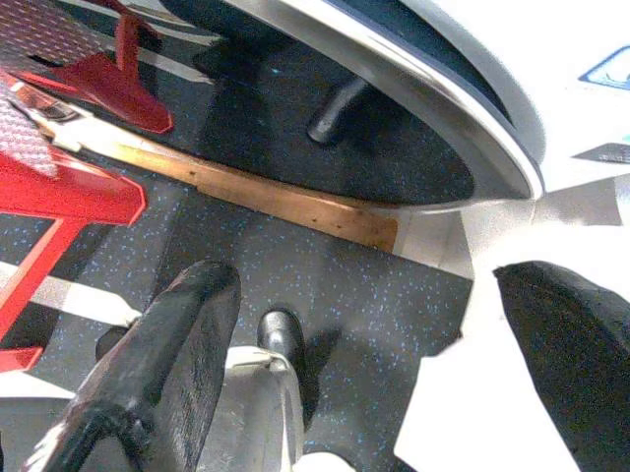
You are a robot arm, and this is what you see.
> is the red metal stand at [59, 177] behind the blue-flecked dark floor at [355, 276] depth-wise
no
